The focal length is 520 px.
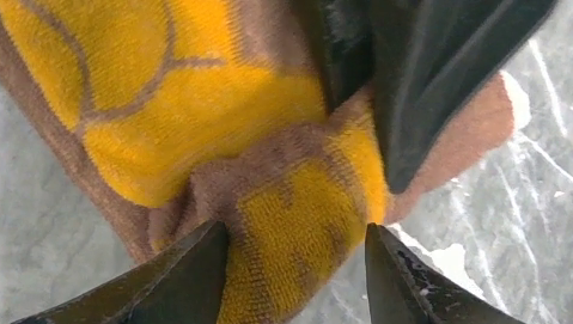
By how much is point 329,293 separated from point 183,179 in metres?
0.082

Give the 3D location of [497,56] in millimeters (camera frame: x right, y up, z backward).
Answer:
(64, 32, -153)

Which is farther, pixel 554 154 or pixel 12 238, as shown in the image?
pixel 554 154

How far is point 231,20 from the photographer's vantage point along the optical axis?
17.1cm

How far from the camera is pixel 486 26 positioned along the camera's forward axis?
14.2 centimetres

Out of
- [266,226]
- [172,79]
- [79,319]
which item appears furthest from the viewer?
[172,79]

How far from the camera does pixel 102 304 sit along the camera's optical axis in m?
0.088

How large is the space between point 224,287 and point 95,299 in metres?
0.057

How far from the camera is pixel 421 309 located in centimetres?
8.3

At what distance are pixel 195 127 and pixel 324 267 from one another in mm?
61

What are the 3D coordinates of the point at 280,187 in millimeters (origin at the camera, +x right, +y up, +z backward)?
(-1, -7, -147)

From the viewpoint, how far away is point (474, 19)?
5.58 inches

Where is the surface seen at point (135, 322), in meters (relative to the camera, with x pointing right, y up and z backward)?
(-0.023, -0.024, -0.079)

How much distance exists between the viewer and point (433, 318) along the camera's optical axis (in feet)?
0.258

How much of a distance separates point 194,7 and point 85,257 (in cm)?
8.8

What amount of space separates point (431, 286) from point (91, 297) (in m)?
0.062

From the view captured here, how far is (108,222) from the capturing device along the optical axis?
0.568 feet

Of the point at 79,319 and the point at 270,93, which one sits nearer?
the point at 79,319

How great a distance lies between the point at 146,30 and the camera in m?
0.160

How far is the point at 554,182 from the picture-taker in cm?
25.8

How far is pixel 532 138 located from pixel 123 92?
19.5cm

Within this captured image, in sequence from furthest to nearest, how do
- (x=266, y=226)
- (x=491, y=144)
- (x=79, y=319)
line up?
(x=491, y=144)
(x=266, y=226)
(x=79, y=319)

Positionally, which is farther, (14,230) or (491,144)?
(491,144)
